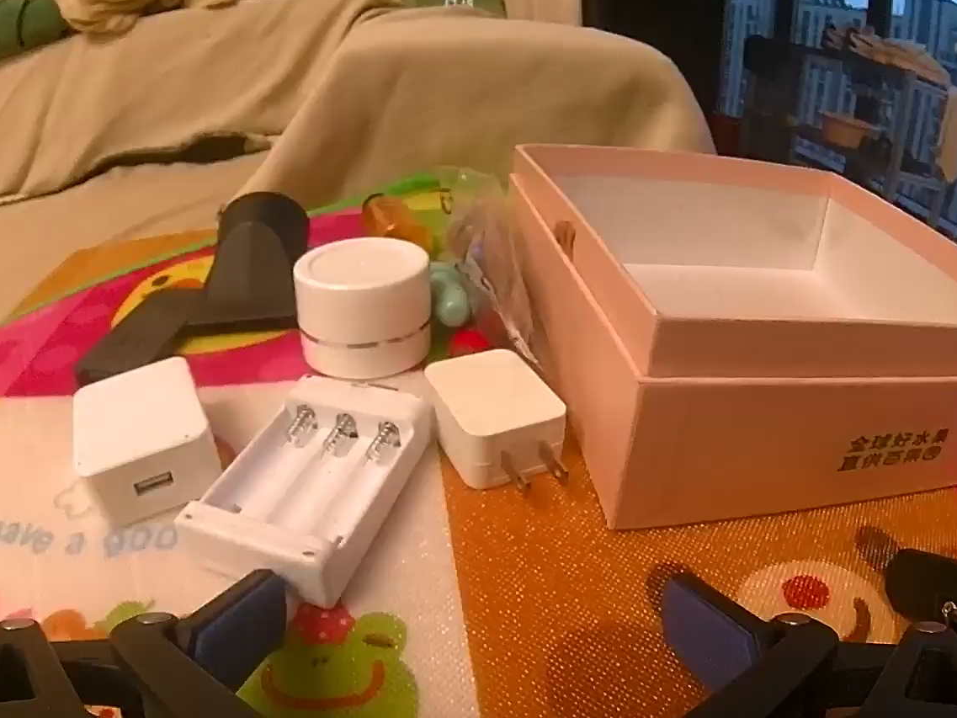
**Question:** Between the pink cardboard box at pixel 789,356 and the image centre, which has the smaller pixel x-coordinate, the centre or the object?
**Answer:** the centre

**Question:** If the arm is centered on the white plug adapter at pixel 498,419 and needs to be centered on the white battery charger at pixel 309,482, does it move right or left in the camera view?
**Answer:** left

**Question:** If objects were handed over in order from the top of the image to the bottom, which of the white plug adapter at pixel 498,419 or the white round puck at pixel 361,310 would be handed over last?
**Answer:** the white plug adapter

**Question:** When shrinking the frame from the right edge only, which survives the crop longest, the white USB cube at pixel 145,442 or the white plug adapter at pixel 498,419?
**Answer:** the white USB cube

**Question:** Suppose someone pokes the white USB cube at pixel 145,442 so it slides left in the picture; does it go toward the centre or away from the centre of the frame?
**Answer:** away from the centre

**Question:** If this image were split down the middle into two tiles, which tile would hold the white battery charger at pixel 309,482, right or left?
**Answer:** left

